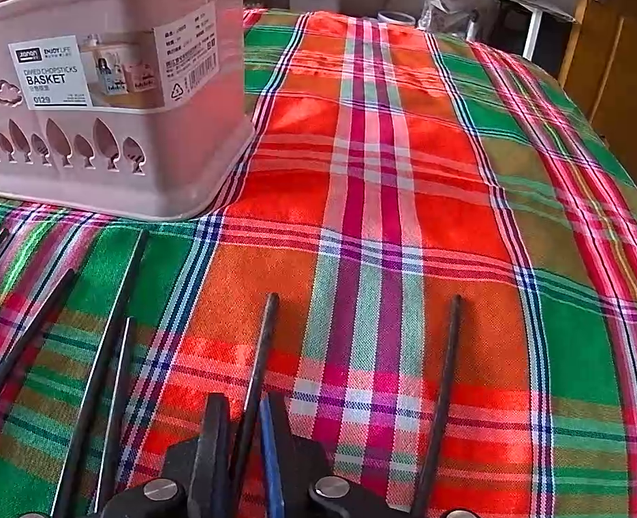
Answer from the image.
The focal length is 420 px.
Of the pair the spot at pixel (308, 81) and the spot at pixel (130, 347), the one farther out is the spot at pixel (308, 81).
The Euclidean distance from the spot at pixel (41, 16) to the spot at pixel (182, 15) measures 5.4 centimetres.
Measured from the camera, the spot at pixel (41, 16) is 11.1 centimetres away.
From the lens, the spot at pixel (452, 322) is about 15.0 centimetres away.
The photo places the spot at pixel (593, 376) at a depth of 13.9 centimetres.
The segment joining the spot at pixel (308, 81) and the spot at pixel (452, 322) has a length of 21.3 centimetres.
